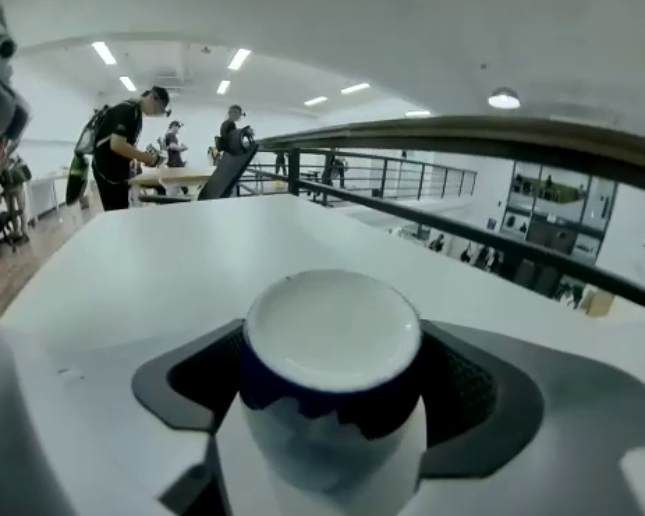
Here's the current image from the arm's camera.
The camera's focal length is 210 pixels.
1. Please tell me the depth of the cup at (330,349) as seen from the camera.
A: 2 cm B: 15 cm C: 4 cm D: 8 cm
D: 8 cm
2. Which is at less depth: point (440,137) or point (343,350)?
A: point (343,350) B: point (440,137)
A: point (343,350)
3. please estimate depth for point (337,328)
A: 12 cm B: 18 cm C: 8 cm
C: 8 cm
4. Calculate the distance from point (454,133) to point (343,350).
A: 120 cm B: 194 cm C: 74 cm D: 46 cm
D: 46 cm
